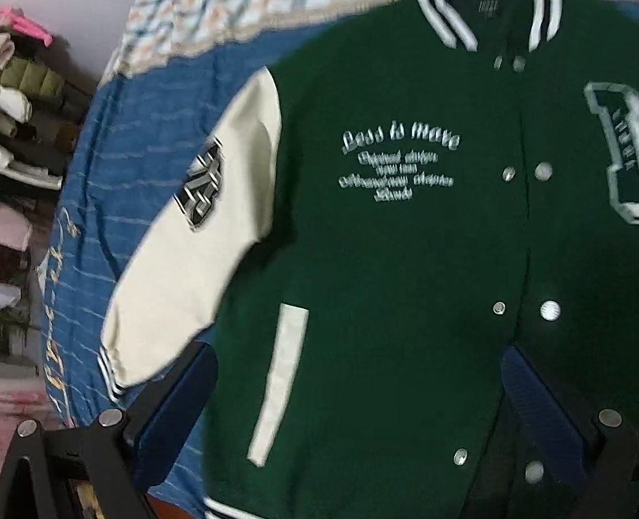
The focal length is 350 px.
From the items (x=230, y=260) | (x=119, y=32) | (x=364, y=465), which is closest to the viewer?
(x=364, y=465)

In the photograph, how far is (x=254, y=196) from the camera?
1.172ft

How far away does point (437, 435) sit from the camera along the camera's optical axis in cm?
25.5

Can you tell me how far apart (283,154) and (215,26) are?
42.3 centimetres

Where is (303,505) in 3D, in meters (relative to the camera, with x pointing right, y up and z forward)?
(-0.023, -0.237, 0.272)

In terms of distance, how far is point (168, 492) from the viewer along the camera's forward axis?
0.392 m

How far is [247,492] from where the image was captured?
11.63 inches

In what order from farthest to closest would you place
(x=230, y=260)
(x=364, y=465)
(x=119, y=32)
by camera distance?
(x=119, y=32) → (x=230, y=260) → (x=364, y=465)

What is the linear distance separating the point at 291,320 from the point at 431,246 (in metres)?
0.153

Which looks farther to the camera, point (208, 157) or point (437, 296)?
point (208, 157)

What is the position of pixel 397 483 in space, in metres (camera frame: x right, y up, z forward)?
(0.063, -0.200, 0.254)

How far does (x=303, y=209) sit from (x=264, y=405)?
0.690ft

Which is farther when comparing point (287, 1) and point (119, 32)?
point (119, 32)

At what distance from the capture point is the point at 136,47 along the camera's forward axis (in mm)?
703

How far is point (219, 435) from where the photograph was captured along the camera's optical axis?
0.339 metres

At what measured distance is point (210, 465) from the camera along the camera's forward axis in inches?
12.76

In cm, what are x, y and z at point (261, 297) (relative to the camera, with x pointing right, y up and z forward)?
(-6.1, -4.0, 36.0)

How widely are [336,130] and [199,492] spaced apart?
49.2 centimetres

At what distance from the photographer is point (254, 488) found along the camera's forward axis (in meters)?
0.295

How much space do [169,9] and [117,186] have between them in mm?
545

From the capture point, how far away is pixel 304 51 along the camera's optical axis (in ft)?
1.326

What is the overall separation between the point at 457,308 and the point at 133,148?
606 mm
